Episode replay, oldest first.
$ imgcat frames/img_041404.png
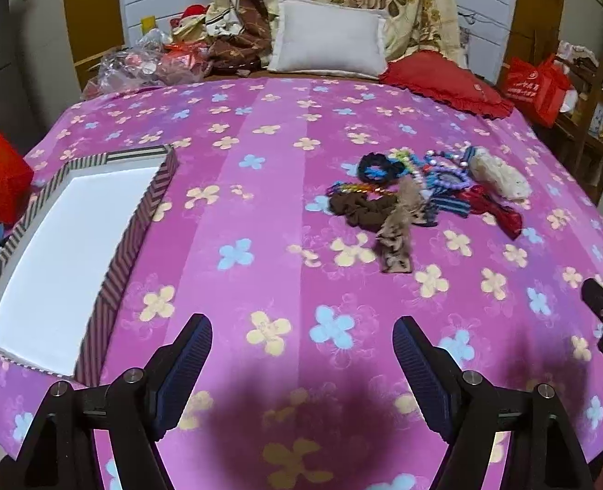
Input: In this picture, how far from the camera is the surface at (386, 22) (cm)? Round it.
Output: about 83 centimeters
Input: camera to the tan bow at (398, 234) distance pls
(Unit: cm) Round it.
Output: about 26 centimeters
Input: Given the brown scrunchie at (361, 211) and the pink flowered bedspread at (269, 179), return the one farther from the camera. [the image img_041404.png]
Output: the pink flowered bedspread
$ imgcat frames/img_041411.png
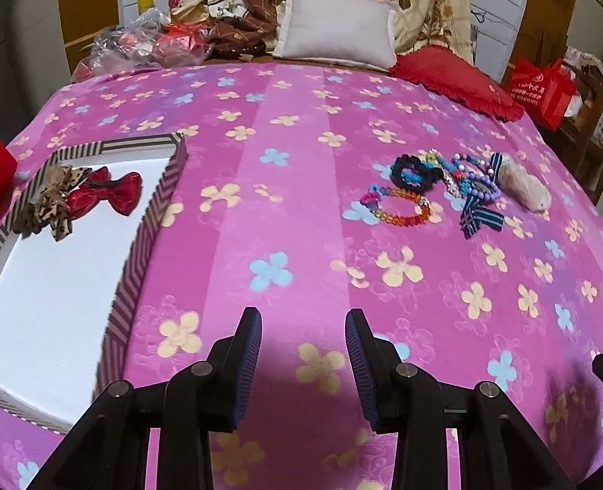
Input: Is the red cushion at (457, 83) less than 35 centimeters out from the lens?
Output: no
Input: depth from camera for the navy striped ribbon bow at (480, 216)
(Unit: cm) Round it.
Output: about 30 centimeters
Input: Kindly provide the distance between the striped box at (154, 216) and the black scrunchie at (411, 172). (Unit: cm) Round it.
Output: about 29 centimeters
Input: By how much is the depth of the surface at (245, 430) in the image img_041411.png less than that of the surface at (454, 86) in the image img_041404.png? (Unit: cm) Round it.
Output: 46 centimeters
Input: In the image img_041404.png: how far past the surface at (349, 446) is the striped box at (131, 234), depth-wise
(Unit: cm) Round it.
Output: about 9 centimeters
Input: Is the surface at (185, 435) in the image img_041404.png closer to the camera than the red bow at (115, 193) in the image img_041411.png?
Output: yes
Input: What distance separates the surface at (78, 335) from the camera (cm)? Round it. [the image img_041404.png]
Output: about 20 centimeters
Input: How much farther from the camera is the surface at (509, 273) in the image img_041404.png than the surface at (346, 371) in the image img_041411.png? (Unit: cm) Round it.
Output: 8 centimeters
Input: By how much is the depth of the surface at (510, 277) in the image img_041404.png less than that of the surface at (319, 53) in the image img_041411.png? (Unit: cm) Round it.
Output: 48 centimeters
